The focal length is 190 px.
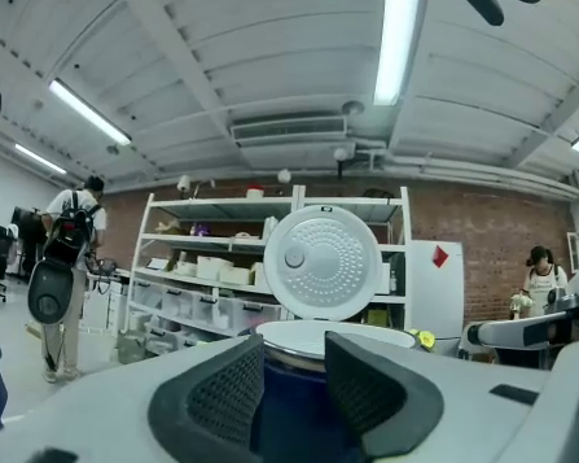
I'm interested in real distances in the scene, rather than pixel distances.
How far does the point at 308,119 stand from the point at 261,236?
1.421 metres

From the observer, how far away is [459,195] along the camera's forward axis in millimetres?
2089

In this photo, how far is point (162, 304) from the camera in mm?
1757

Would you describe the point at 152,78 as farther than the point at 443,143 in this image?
No

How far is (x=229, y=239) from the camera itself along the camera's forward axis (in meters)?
1.786

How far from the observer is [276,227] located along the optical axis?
445 mm

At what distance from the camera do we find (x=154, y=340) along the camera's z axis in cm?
160.1

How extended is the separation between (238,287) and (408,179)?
7.870ft

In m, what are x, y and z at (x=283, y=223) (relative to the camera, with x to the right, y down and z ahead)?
(-0.015, -0.018, 0.449)

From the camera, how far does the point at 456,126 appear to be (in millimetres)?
1687

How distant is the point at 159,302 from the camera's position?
178.2cm

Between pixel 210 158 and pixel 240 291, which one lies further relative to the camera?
pixel 210 158

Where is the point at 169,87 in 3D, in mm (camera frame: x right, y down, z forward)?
(-1276, -1532, 1629)

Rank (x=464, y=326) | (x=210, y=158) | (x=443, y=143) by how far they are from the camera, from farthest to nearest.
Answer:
(x=210, y=158)
(x=443, y=143)
(x=464, y=326)

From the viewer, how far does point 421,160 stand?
188.8 centimetres

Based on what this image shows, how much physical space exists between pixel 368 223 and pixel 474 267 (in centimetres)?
147.5

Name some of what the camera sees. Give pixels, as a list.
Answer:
- cooker [298, 431]

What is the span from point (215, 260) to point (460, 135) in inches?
122.66
